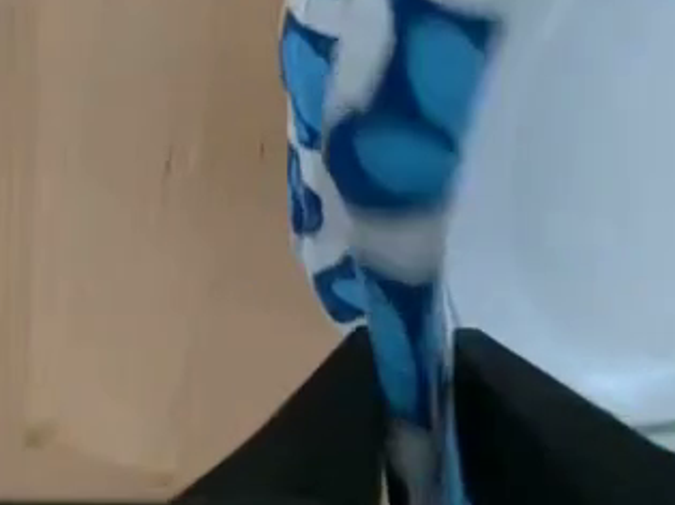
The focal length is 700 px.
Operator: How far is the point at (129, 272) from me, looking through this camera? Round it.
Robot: The estimated depth of the point at (129, 272) from the camera is 18 centimetres.
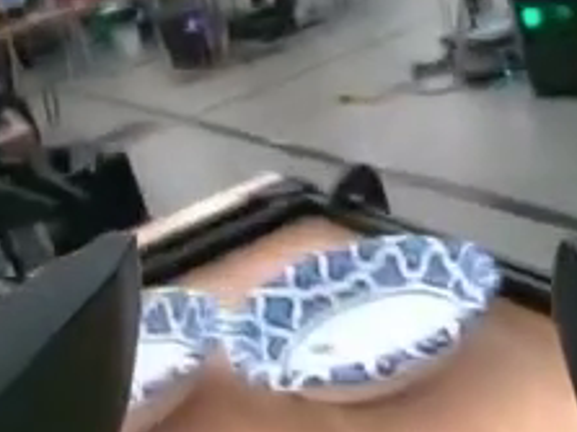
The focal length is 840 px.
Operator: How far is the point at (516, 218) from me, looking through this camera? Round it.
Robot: The estimated depth of the point at (516, 218) from the camera is 271 centimetres.
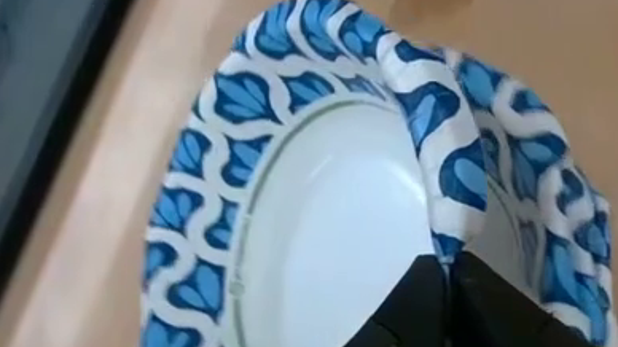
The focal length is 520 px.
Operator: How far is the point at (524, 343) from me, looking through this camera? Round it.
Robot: The estimated depth of the point at (524, 343) from the camera is 6 centimetres.
